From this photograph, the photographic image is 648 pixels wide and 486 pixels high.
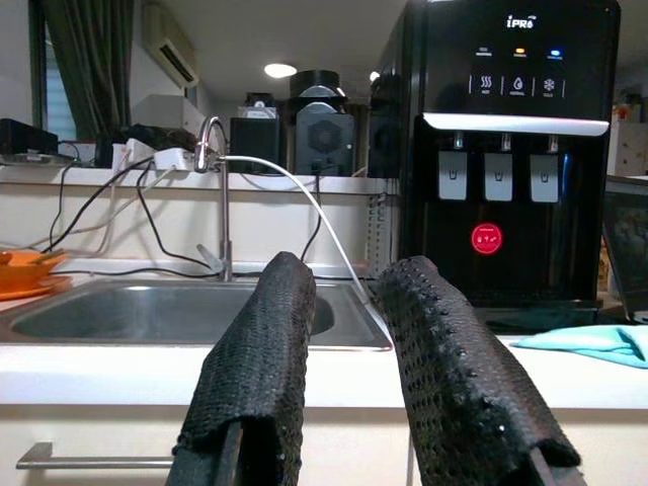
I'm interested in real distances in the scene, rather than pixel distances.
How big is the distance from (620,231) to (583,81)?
232mm

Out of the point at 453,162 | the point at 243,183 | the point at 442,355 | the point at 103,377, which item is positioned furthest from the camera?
the point at 243,183

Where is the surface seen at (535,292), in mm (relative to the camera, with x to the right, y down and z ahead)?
(312, 78, 599)

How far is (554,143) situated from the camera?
56.0 centimetres

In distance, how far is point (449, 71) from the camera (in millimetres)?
544

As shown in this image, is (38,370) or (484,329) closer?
(484,329)

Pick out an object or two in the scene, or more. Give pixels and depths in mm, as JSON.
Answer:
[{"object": "faucet", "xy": [226, 203], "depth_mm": 907}]

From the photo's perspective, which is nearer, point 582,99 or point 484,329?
point 484,329

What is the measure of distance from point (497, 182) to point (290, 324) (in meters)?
0.584

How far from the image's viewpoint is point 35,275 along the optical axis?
715mm

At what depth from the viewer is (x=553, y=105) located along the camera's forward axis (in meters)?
0.541

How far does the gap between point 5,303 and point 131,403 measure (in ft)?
1.486

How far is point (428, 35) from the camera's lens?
54.3 cm

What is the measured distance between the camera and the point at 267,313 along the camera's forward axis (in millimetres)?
72

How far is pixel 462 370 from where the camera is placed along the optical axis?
62 mm

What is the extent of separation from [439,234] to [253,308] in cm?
55.1

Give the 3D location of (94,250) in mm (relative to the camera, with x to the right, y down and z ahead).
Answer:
(-524, 26, 931)

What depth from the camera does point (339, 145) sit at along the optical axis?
100.0 centimetres
